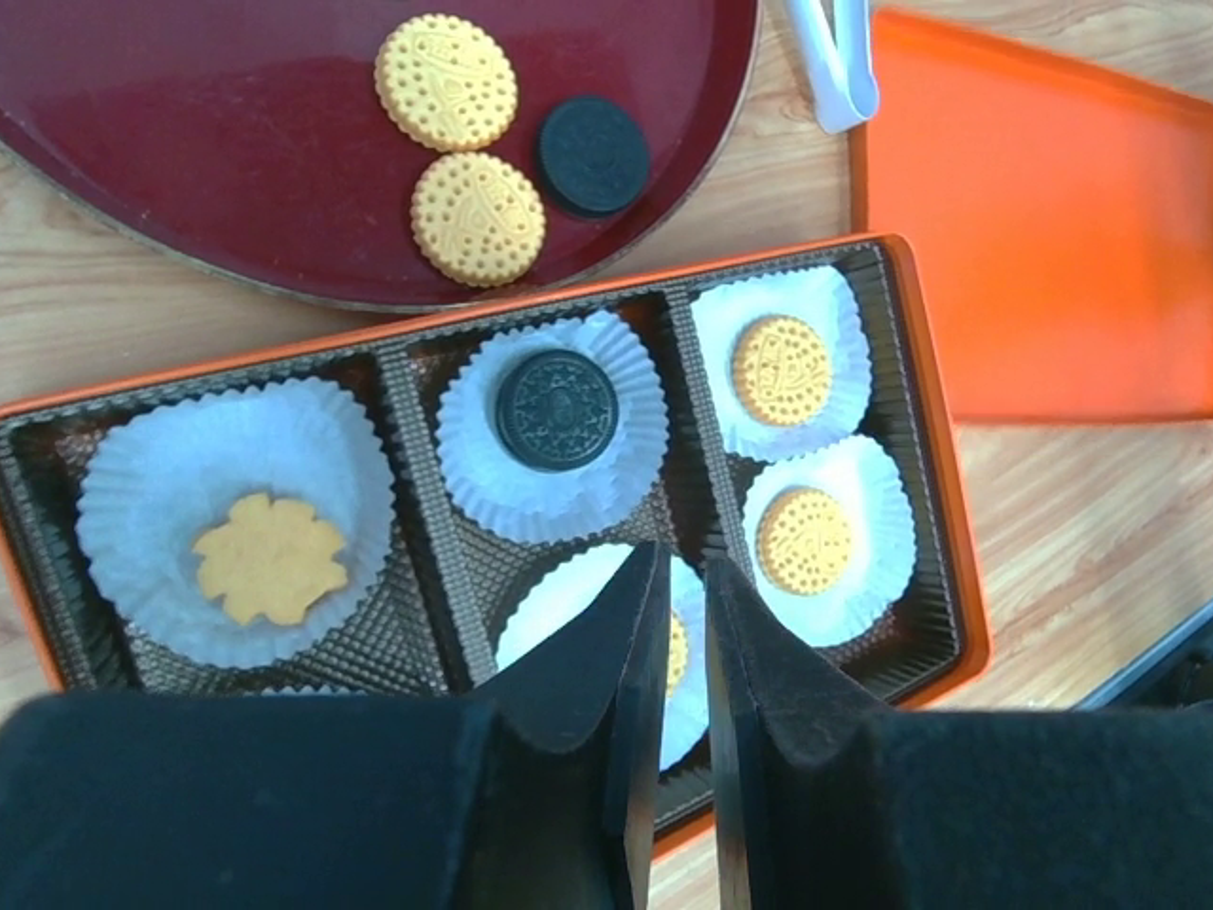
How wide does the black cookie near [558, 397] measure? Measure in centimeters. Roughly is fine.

5 cm

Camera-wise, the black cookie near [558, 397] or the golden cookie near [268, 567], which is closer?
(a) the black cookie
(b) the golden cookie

(b) the golden cookie

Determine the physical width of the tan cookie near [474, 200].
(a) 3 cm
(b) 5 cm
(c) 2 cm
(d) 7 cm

(b) 5 cm

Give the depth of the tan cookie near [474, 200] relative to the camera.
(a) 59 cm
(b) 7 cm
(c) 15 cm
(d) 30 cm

(d) 30 cm

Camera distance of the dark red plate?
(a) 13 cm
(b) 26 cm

(b) 26 cm

